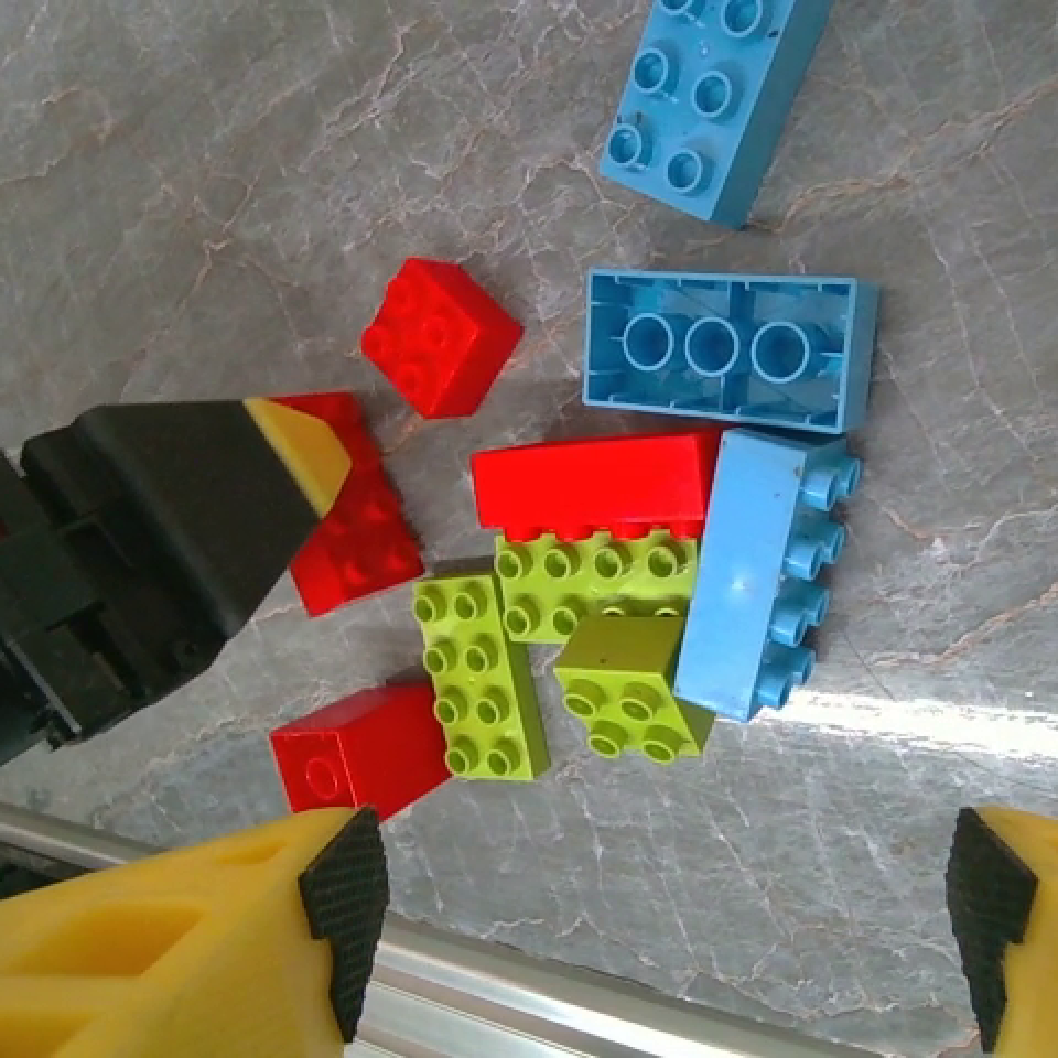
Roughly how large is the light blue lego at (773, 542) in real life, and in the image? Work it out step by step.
Actual span ≈ 6.4 cm
Edges: (738, 719), (794, 438)
Span in pixels = √((794 - 738)² + (719 - 438)²) = 287 px
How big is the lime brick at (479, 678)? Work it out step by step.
Actual span ≈ 6.2 cm
Edges: (457, 578), (502, 778)
Span in pixels = √((502 - 457)² + (778 - 578)²) = 205 px
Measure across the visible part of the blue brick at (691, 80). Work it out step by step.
Actual span ≈ 3.5 cm
Edges: (636, 58), (785, 117)
Span in pixels = √((785 - 636)² + (117 - 58)²) = 160 px
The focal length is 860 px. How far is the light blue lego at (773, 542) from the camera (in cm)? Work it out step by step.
Depth = focal length · actual span / span in pixels = 860 · 6.4 / 287 = 19.2 cm
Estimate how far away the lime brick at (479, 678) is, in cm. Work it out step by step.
Depth = focal length · actual span / span in pixels = 860 · 6.2 / 205 = 26.0 cm
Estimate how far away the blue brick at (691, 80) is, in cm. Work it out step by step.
Depth = focal length · actual span / span in pixels = 860 · 3.5 / 160 = 18.8 cm
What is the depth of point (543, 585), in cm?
24.0
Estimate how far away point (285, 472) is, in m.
0.218
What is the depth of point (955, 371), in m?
0.189
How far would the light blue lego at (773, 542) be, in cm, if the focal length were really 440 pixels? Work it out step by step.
Depth = focal length · actual span / span in pixels = 440 · 6.4 / 287 = 9.8 cm
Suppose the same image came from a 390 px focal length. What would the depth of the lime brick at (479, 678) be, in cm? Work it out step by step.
Depth = focal length · actual span / span in pixels = 390 · 6.2 / 205 = 11.8 cm
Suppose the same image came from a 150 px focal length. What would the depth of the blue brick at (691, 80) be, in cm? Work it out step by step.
Depth = focal length · actual span / span in pixels = 150 · 3.5 / 160 = 3.3 cm
